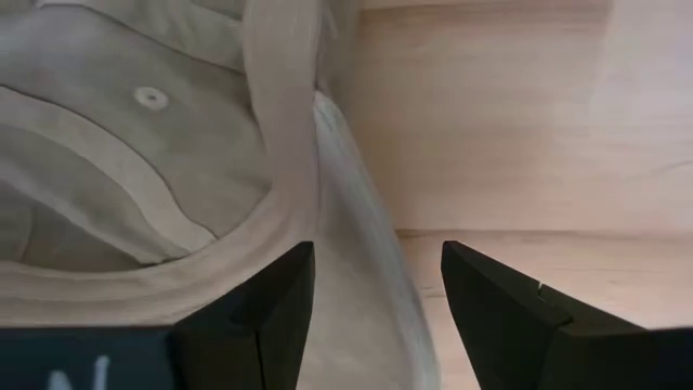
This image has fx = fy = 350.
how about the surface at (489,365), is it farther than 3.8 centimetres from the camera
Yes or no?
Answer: yes
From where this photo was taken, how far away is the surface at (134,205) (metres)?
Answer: 0.140 metres from the camera.
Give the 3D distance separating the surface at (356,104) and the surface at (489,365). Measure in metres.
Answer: I get 0.090 metres.
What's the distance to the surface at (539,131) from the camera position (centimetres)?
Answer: It's about 12.4 centimetres away.
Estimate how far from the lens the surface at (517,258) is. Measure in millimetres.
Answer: The camera is 144 millimetres from the surface at (517,258).
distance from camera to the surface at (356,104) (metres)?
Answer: Maybe 0.126 metres.
